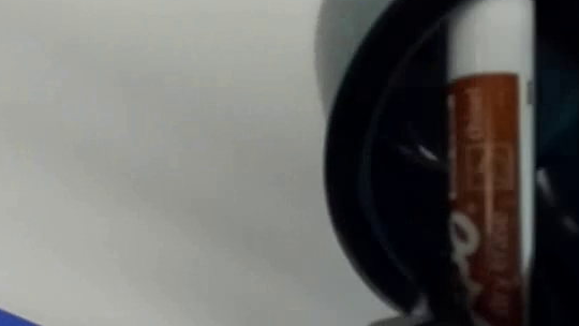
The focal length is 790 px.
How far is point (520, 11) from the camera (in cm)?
14.8
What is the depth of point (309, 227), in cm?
27.8
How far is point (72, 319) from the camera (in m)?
0.288
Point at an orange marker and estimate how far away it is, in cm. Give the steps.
Position in the image: (491, 158)
Opposite edges: (450, 192), (532, 192)
Span in the image = 532 - 450 = 82 px
Actual span: about 1.6 cm
Distance from the camera = focal length * actual span / span in the image = 790 * 1.6 / 82 = 15.4 cm
